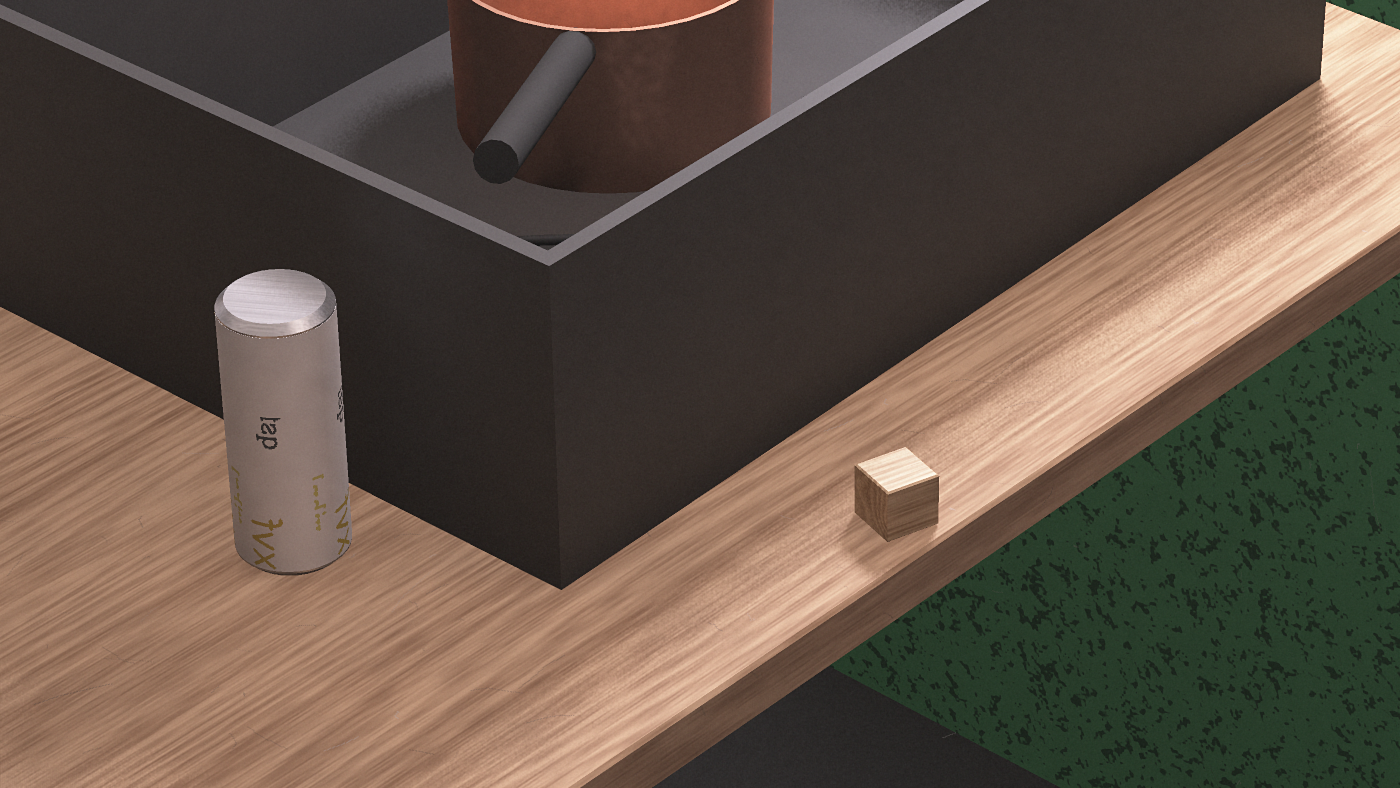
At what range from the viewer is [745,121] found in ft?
7.52

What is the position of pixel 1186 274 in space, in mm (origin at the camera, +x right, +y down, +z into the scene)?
(240, -59, 2206)

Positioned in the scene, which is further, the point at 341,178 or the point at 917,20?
the point at 917,20

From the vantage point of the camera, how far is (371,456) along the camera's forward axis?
2043 mm

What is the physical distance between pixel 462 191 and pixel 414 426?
0.29 meters

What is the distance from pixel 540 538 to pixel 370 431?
0.345 feet

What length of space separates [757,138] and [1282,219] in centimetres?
37.7

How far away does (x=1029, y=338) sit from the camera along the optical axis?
215.9cm

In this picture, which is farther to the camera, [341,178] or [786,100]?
[786,100]

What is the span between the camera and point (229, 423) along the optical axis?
77.48 inches

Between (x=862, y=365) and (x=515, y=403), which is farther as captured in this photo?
(x=862, y=365)

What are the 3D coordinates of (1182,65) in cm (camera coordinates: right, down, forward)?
(24.3, -16.6, 225.1)

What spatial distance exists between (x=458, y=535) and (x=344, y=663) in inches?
4.10

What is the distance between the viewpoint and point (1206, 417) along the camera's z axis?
278.9 centimetres

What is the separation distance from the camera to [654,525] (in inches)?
79.93

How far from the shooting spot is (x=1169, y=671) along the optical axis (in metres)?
2.91

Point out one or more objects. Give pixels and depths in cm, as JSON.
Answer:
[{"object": "can", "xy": [284, 421], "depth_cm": 195.3}, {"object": "pot", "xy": [606, 86], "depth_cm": 223.7}]

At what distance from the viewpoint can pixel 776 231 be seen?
2021 millimetres
